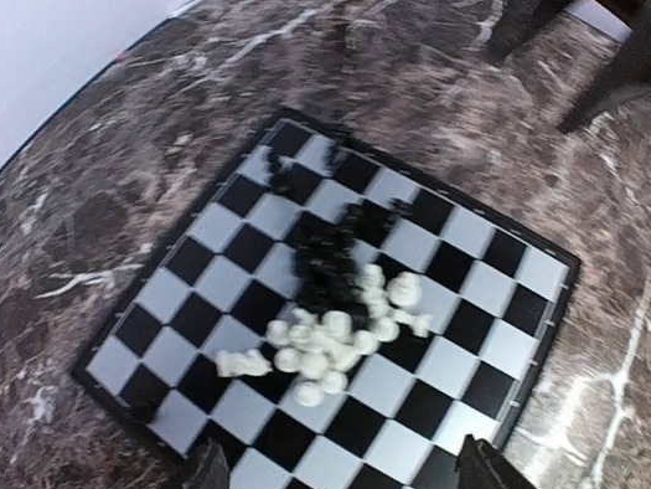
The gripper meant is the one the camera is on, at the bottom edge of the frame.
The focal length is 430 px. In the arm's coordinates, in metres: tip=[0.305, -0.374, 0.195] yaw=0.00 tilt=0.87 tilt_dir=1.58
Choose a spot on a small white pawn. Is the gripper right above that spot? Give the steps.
Small white pawn: at (406, 287)
Where the gripper would land: (345, 445)
Offset right in the image ≈ 0.042 m
Offset up in the image ≈ 0.100 m
Image right, in the arm's axes = (cos(yaw), sin(yaw)) = (cos(0.00), sin(0.00)) = (1.000, 0.000)
Image up, in the arm's axes = (-sin(yaw), cos(yaw)) = (0.000, 1.000)
Move = offset right × image right + offset up × image up = 0.042 × (1.000, 0.000) + 0.100 × (0.000, 1.000) = (0.042, 0.100) m
Target = tip + move = (0.305, -0.374) + (0.042, 0.100) = (0.347, -0.274) m
Distance to move = √(0.042² + 0.100²) = 0.108 m
Lined up (within 0.02 m)? 0.108 ≥ 0.02, so no
